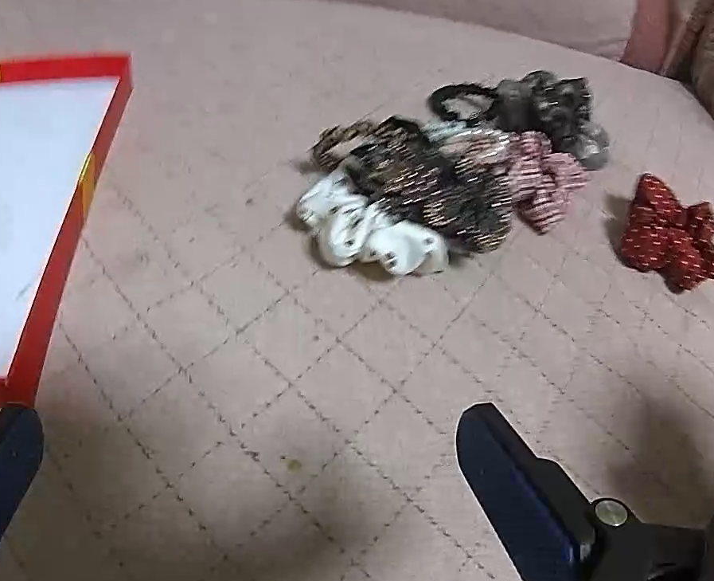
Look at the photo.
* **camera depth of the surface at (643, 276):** 288 mm
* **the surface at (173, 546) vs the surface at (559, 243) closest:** the surface at (173, 546)
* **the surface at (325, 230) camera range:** 238 mm
